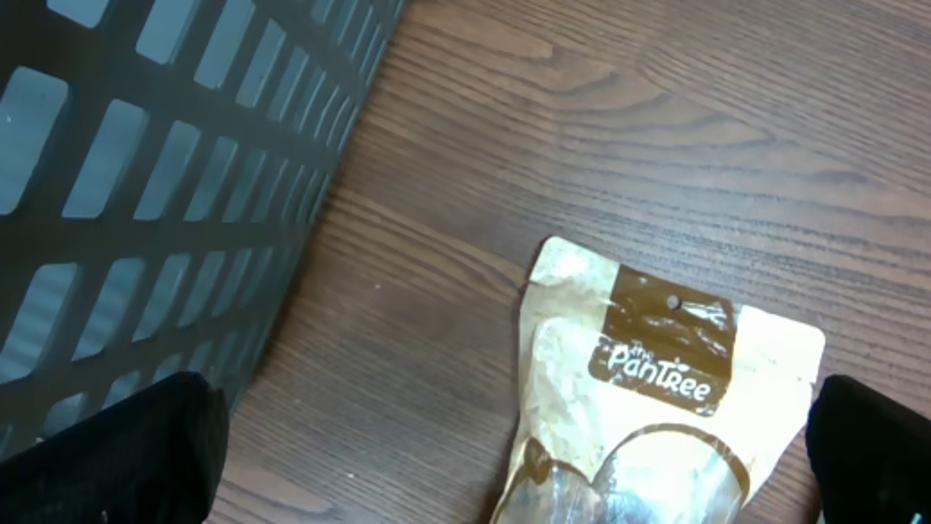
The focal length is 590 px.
Prompt: What forward advance puts the fingertips level with the brown snack pouch at [675, 363] in inches?
Response: 6.4 inches

Prompt: Shift the hand to face the dark plastic grid basket at [103, 148]: how much over and up or down in inches?
Response: left 3.4 inches, up 1.1 inches

Prompt: How far should the end effector advance along its axis to be level with the dark plastic grid basket at [103, 148] in inches?
Response: 1.9 inches

Prompt: sideways move needed to align with the brown snack pouch at [675, 363] in inches?
Response: right 3.6 inches

